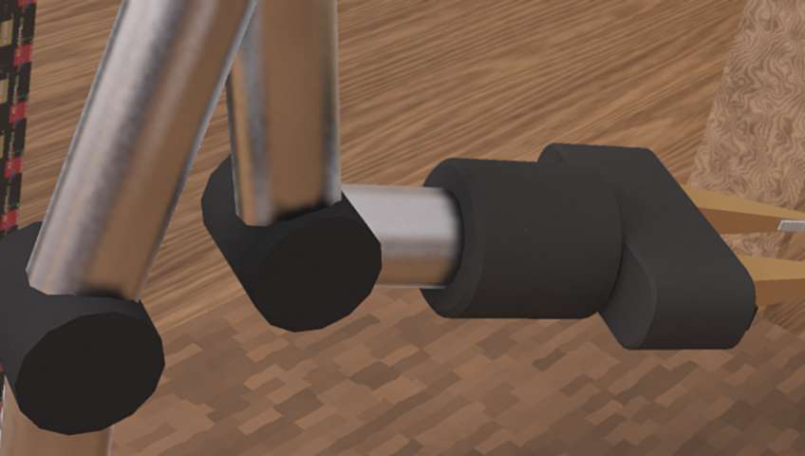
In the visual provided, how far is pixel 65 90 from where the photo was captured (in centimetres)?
275.1

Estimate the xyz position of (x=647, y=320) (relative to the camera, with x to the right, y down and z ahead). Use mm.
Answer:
(103, 39, 706)

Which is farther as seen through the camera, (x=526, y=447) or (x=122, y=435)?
(x=526, y=447)

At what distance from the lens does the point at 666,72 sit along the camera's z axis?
10.712 ft

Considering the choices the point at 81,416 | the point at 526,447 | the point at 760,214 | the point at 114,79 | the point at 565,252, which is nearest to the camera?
the point at 114,79

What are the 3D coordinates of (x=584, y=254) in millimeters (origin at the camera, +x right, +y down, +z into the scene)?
(77, 11, 713)

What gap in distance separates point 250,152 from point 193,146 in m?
0.049

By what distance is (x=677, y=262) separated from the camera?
2.354 ft

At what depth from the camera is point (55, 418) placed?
2.021ft

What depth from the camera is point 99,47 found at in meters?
2.900

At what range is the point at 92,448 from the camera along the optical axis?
0.647 meters

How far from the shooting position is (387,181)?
2.702m

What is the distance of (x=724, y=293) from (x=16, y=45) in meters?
1.209

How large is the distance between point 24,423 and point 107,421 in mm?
34

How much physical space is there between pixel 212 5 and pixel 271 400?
0.372m

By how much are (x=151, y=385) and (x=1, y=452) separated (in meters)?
0.073

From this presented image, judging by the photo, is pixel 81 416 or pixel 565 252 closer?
pixel 81 416

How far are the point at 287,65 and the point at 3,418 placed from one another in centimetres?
17.9

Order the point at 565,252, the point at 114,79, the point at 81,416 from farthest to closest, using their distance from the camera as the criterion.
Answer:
the point at 565,252, the point at 81,416, the point at 114,79

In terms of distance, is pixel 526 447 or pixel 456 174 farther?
pixel 526 447

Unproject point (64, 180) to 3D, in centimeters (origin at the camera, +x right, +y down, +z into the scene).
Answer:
(-12.1, -1.7, 59.8)

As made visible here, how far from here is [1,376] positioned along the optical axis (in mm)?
2020

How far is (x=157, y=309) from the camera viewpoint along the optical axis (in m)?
2.291
